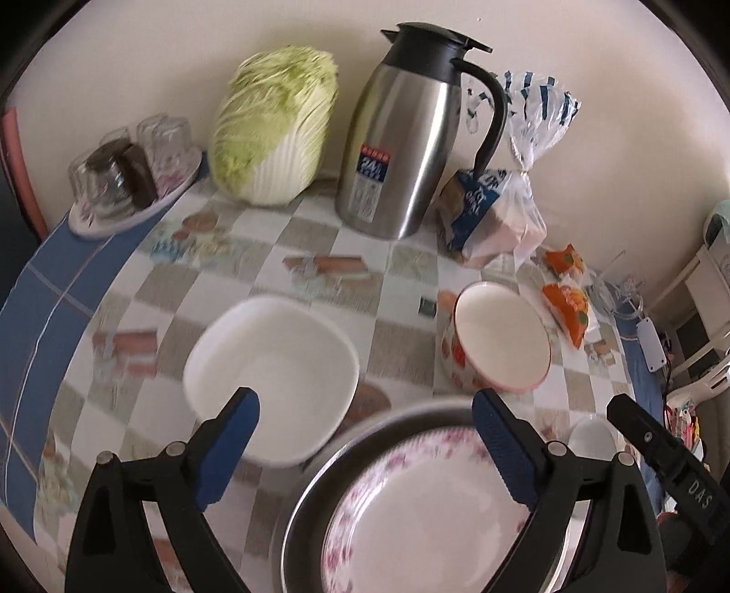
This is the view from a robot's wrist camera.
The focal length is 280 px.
The round steel basin located at column 315, row 475 has a depth from the camera of 14 centimetres.
The point at column 350, row 367 has a depth from the camera of 19 centimetres.
The point at column 451, row 469 has a depth from the camera of 19 centimetres.
